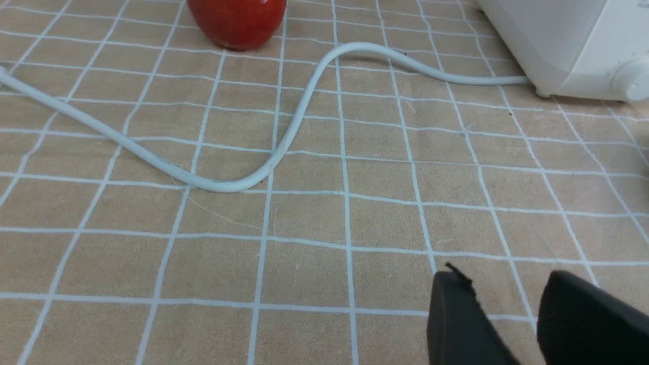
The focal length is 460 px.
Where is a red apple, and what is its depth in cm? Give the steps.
Location: (236, 20)
Endpoints: (197, 25), (279, 25)
Size in pixels = 279 − 197 = 82 px
Real size ≈ 6.6 cm
Depth = focal length × real size ÷ size in pixels = 460 × 6.6 ÷ 82 = 37.0 cm
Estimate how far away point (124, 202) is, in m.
0.263
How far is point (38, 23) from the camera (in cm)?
38.5
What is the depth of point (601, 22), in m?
0.326
